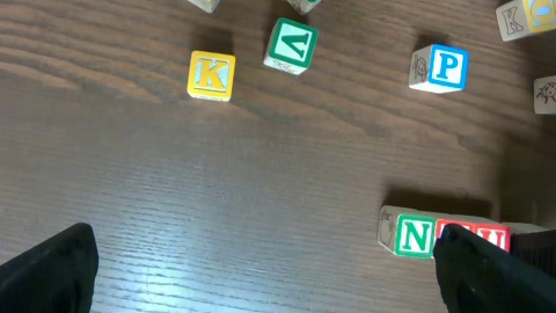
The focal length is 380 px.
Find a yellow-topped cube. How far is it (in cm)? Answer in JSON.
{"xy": [212, 65], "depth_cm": 25.9}
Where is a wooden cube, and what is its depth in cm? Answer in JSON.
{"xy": [529, 15], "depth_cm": 28.9}
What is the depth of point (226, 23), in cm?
29.1
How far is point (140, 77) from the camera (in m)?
0.28
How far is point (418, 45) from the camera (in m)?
0.31
